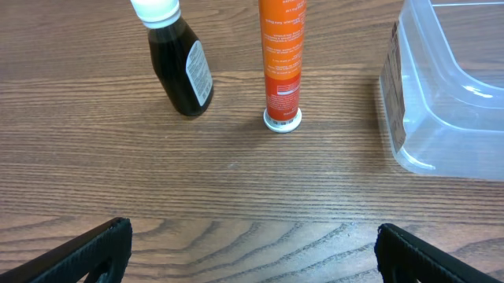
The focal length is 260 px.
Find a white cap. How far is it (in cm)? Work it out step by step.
Pixel: (282, 126)
Edge pixels: (265, 121), (300, 120)
Span in pixels = √((300 − 265)² + (121 − 120)²) = 35 px
Actual span ≈ 3.1 cm
Distance from the camera = focal length × actual span / span in pixels = 260 × 3.1 / 35 = 23.0 cm
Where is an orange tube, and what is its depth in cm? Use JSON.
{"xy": [282, 12], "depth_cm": 13.7}
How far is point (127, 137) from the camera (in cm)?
24.4
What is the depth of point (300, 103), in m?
0.245
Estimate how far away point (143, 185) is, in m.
0.215
